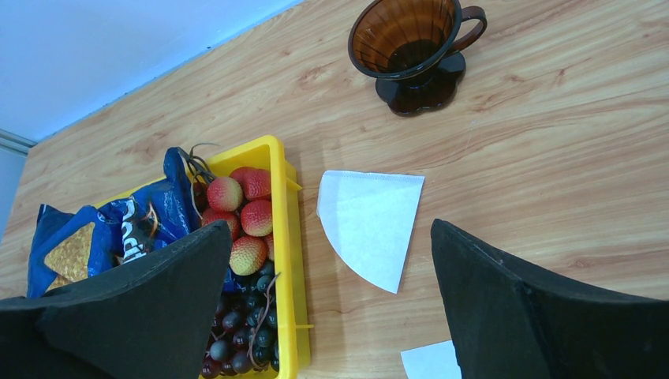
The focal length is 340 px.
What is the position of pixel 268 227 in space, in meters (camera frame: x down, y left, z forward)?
(0.039, 0.061, 0.330)

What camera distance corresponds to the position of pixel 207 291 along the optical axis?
120mm

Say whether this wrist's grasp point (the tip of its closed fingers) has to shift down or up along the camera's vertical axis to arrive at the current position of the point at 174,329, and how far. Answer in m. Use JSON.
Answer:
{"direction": "down", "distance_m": 0.023}

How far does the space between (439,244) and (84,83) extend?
776 mm

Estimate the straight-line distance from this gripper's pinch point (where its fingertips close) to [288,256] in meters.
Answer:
0.173

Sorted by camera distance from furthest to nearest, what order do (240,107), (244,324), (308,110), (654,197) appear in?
(240,107) > (308,110) > (244,324) > (654,197)

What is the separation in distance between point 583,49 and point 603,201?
0.489ft

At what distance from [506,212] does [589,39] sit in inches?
7.26

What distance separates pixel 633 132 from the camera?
27.5cm

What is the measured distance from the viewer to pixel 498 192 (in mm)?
305

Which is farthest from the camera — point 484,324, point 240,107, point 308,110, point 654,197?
point 240,107

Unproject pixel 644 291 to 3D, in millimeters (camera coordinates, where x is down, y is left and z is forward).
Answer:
(74, -224, 239)

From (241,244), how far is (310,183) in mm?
113

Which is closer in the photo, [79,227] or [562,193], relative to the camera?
[562,193]

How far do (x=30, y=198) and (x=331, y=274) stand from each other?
723 mm

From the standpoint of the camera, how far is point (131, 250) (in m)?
0.340

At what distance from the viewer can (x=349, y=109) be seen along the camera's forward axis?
0.411 m

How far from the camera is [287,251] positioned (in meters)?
0.315

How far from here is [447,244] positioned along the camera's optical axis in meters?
0.126

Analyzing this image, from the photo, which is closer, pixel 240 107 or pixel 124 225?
pixel 124 225

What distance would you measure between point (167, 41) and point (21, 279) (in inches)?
19.89

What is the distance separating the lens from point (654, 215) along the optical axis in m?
0.251

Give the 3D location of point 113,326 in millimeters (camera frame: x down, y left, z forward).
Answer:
(29, 45, 70)

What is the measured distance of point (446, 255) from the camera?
12.8 centimetres

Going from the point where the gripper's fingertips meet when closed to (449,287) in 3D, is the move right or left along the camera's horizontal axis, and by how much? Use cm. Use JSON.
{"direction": "right", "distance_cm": 5.0}

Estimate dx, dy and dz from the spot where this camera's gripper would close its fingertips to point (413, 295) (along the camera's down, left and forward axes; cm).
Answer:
(8.0, -8.1, 15.8)

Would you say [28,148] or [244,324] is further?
[28,148]
